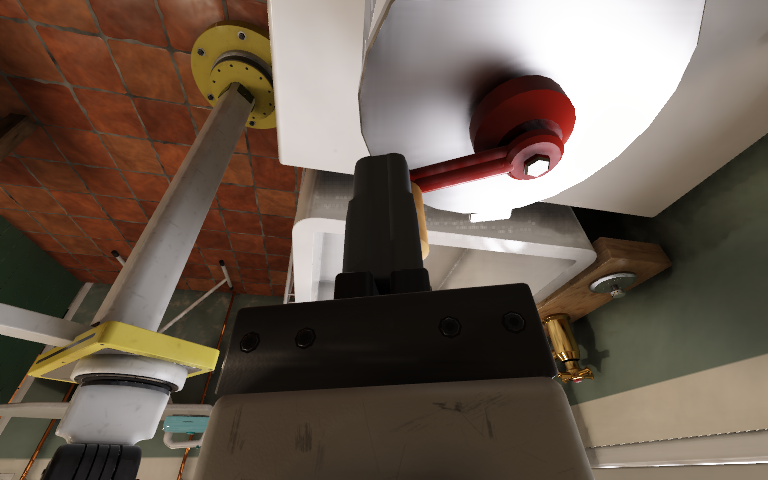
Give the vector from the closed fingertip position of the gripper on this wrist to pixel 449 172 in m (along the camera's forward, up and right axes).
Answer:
(0.011, 0.002, 0.030)

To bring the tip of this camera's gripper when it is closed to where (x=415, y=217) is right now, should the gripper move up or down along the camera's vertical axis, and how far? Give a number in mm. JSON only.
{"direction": "down", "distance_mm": 21}

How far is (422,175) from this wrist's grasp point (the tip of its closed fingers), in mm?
22

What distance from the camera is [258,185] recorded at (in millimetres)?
1542

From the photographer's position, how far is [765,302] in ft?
1.21

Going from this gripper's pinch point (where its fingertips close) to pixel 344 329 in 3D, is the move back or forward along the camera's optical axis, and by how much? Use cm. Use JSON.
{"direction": "back", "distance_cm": 5.9}

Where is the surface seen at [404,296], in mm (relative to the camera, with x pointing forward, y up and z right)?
(71, -13, 5)

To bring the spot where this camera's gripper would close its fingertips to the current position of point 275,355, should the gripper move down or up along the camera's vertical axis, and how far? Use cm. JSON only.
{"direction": "down", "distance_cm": 5.3}

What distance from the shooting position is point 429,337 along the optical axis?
0.07m

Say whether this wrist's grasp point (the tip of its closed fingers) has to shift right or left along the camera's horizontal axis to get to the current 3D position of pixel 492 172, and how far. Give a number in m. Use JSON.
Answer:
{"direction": "right", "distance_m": 0.048}

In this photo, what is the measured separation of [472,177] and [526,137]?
1.02 inches

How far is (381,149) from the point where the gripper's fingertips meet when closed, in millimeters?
49

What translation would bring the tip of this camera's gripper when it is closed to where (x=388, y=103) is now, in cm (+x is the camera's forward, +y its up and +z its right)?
(2.3, 3.7, 0.3)

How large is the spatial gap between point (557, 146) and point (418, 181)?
0.06 m

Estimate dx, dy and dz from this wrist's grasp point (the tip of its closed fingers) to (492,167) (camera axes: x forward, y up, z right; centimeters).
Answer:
(0.7, 0.3, 4.7)

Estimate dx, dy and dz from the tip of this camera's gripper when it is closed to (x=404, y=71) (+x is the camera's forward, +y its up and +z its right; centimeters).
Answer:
(1.1, 4.6, 1.0)

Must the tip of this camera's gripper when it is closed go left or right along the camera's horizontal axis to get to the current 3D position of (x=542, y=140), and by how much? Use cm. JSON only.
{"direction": "right", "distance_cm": 6.3}

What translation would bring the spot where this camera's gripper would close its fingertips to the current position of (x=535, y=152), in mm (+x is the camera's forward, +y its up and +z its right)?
(1, 8, 63)

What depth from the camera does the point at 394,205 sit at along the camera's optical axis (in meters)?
0.10
